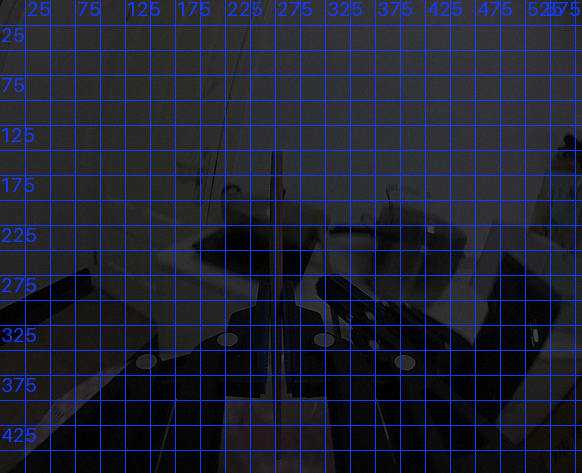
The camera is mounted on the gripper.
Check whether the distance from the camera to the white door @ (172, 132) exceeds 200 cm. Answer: No.
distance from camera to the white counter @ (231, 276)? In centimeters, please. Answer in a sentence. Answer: The camera is separated from the white counter @ (231, 276) by 60.6 cm.
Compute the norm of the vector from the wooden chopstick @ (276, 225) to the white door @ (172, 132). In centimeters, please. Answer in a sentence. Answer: The actual distance between the wooden chopstick @ (276, 225) and the white door @ (172, 132) is close to 112.2 cm.
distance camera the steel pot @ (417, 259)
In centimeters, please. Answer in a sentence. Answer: The steel pot @ (417, 259) lies at roughly 58.6 cm from the camera.
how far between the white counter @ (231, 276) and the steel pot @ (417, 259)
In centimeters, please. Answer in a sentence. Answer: The distance from the white counter @ (231, 276) to the steel pot @ (417, 259) is 45.4 cm.
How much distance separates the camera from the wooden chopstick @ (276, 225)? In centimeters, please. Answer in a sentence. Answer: From the lens, the wooden chopstick @ (276, 225) is about 11.3 cm away.
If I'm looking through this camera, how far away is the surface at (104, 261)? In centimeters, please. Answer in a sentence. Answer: Measured from the camera, the surface at (104, 261) is 132.7 cm away.
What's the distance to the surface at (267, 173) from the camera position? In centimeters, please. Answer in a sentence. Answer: From the viewpoint of this photo, the surface at (267, 173) is 96.8 cm away.
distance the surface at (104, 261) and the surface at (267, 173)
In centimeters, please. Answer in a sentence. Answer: The Euclidean distance from the surface at (104, 261) to the surface at (267, 173) measures 119.9 cm.
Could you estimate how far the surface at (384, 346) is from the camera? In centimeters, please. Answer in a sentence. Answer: The camera sees the surface at (384, 346) at a depth of 13.6 cm.
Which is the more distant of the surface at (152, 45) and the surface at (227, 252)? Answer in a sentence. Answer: Seen from the camera, of the surface at (152, 45) and the surface at (227, 252) the further one is the surface at (152, 45).
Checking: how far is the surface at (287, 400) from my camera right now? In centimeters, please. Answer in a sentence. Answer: In this image, the depth of the surface at (287, 400) is roughly 24.7 cm.
